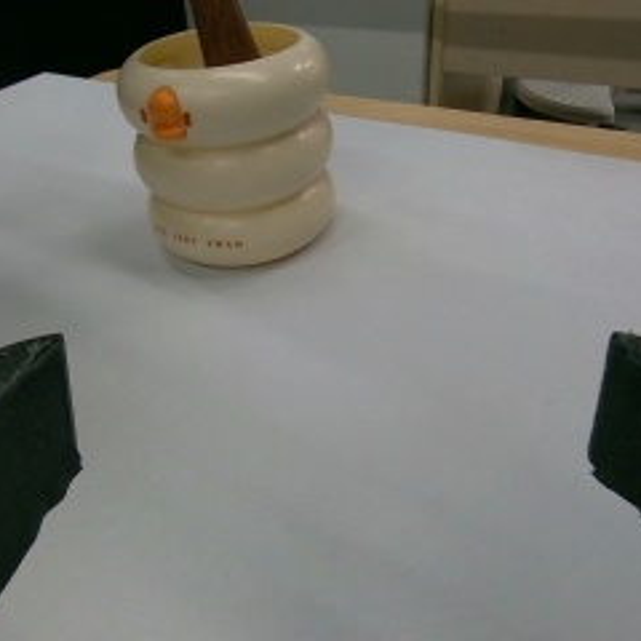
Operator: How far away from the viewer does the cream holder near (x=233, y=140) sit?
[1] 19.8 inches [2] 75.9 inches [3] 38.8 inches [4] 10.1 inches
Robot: 4
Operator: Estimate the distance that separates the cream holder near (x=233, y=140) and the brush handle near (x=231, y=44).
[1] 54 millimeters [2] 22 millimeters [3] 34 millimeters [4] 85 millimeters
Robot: 1
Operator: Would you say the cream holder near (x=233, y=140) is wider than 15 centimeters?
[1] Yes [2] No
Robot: 2
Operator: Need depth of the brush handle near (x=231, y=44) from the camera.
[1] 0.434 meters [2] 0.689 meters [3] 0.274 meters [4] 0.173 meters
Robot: 3
